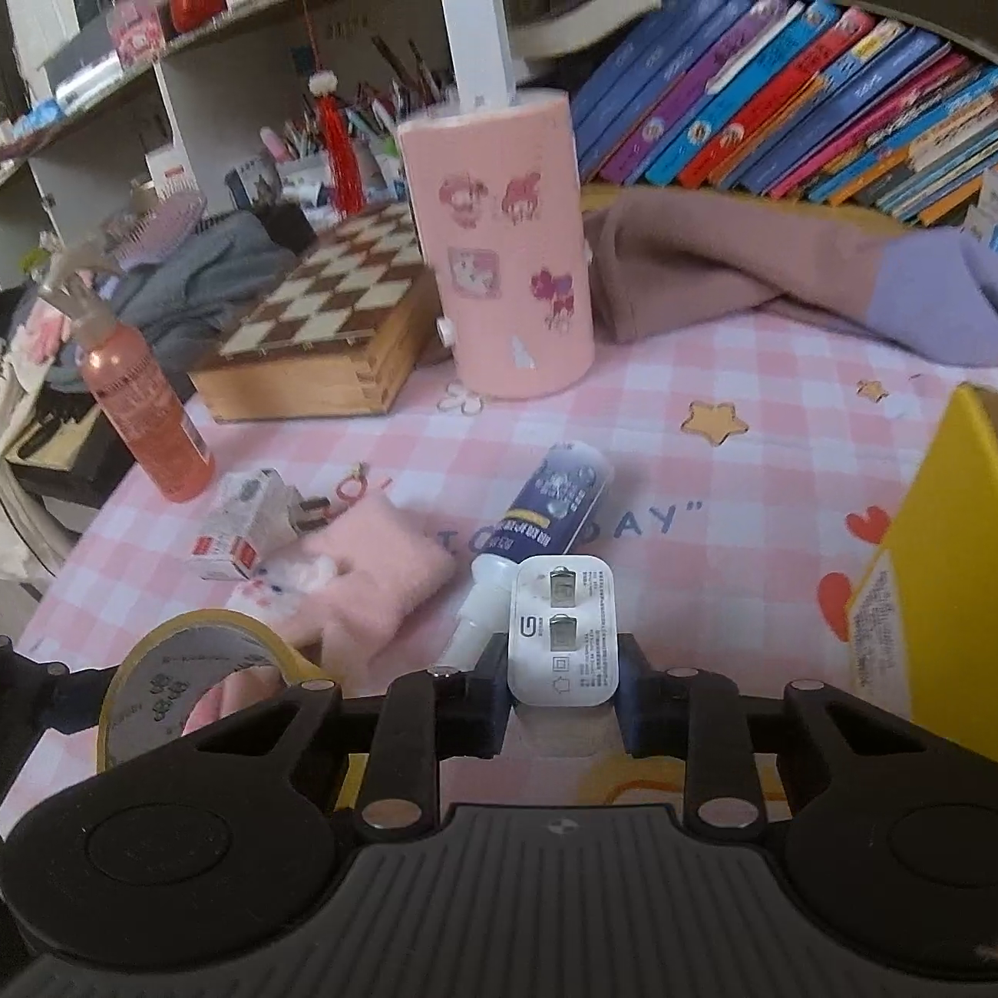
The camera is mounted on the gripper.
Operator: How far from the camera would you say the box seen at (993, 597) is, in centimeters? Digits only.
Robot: 10.5
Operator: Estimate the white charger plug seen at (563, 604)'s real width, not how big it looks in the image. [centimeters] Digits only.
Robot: 2.5
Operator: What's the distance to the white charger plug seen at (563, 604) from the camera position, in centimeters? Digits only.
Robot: 13.5
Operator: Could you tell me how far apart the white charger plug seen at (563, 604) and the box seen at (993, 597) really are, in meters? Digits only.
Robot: 0.105
